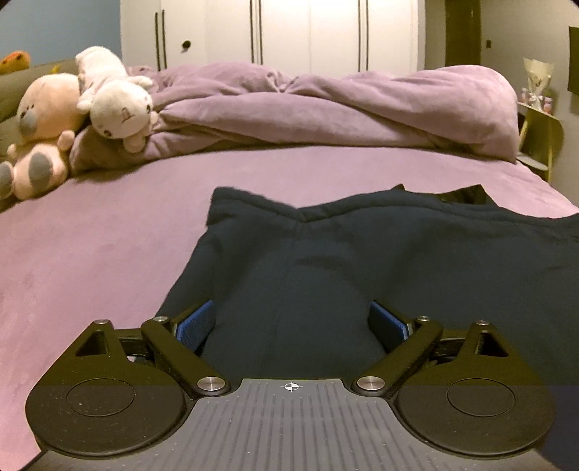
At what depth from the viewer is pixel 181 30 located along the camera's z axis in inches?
60.01

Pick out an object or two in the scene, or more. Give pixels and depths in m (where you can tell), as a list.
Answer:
- purple bed sheet [109, 254]: 0.293 m
- crumpled purple duvet [326, 109]: 0.568 m
- dark navy garment [362, 254]

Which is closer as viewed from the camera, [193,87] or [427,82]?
[427,82]

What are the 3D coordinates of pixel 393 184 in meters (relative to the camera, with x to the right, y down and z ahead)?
(0.172, -0.091, 0.423)

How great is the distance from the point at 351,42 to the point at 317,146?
64.77 inches

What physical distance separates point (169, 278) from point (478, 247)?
29.5 centimetres

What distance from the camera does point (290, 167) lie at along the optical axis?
19.44 inches

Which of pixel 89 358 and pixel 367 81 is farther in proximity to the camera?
pixel 367 81

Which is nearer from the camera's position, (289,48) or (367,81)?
(367,81)

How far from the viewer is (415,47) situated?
153.5cm

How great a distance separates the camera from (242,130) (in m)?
0.58

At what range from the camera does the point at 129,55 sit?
5.256 feet

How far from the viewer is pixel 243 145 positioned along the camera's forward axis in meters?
0.62

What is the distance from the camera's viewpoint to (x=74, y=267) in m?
0.27

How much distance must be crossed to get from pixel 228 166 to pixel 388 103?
389mm

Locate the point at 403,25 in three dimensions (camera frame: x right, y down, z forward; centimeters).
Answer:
(86.0, -162.1, 144.0)

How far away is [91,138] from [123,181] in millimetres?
212

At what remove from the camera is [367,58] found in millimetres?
1654
